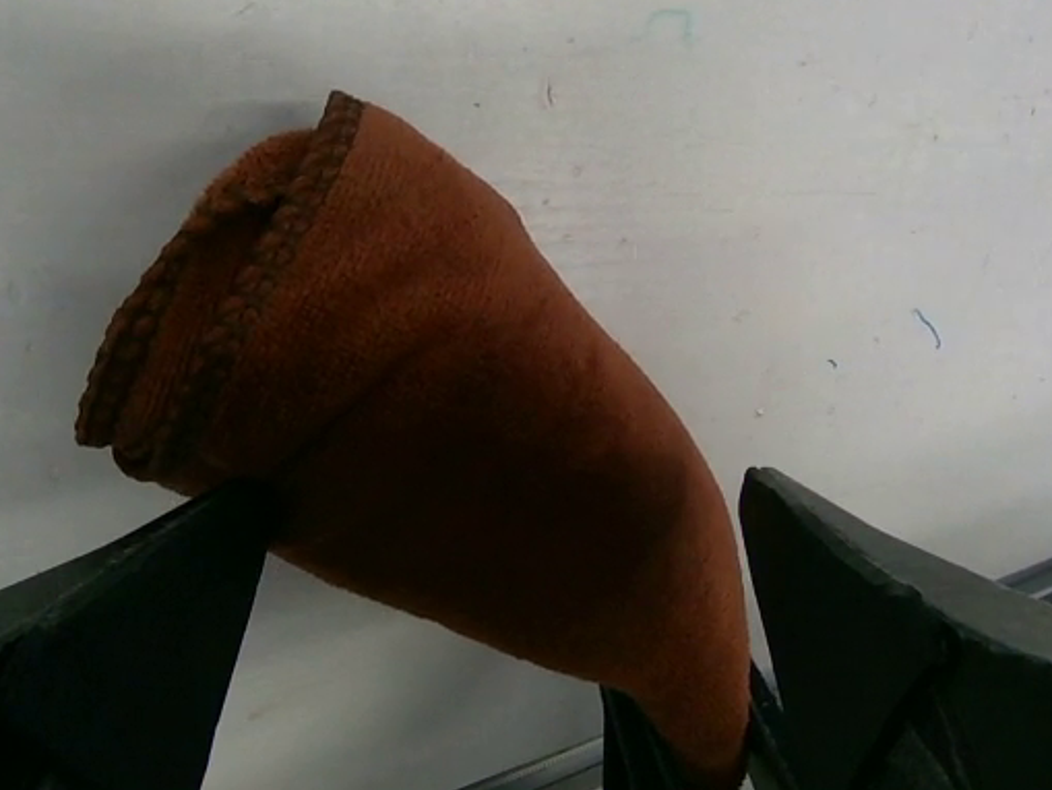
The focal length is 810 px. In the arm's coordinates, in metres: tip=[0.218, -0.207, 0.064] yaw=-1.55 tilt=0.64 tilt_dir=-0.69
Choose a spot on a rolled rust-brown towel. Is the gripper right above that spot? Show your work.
Rolled rust-brown towel: pixel (437, 468)
Spot straight below the gripper: (506, 481)
Error right in the picture ≈ -0.016 m
Error up in the picture ≈ 0.011 m
Picture right, in the arm's axes = (cos(yaw), sin(yaw)) = (cos(-1.55), sin(-1.55)) = (0.021, -1.000)
Picture up, in the arm's axes = (-sin(yaw), cos(yaw)) = (1.000, 0.021)
Move = error right × picture right + error up × picture up = -0.016 × (0.021, -1.000) + 0.011 × (1.000, 0.021) = (0.011, 0.016) m
New position = tip + move = (0.218, -0.207) + (0.011, 0.016) = (0.229, -0.191) m
Distance to move = √(0.011² + 0.016²) = 0.019 m
Lined up (within 0.02 m)? 0.019 < 0.02, so yes
